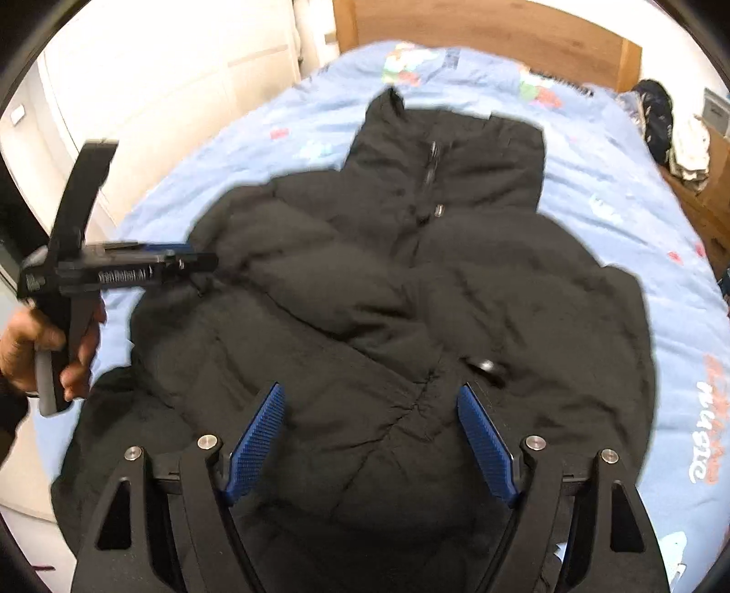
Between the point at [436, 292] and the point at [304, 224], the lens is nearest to the point at [436, 292].
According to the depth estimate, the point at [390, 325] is 16.8 cm from the camera.
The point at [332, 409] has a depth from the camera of 14.3 cm.
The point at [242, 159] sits 50.9 cm from the camera.
